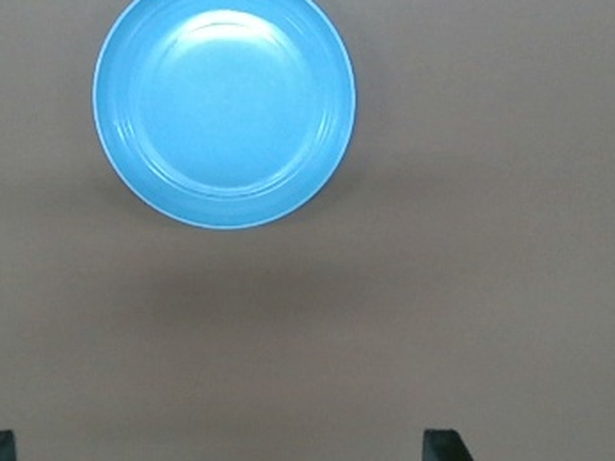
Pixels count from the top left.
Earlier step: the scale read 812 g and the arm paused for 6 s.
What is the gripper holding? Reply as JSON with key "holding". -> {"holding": null}
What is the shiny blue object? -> A round plate
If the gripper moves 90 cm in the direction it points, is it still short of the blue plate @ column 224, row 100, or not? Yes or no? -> no
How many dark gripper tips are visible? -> Two dark gripper tips are visible.
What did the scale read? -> The scale read 812 g.
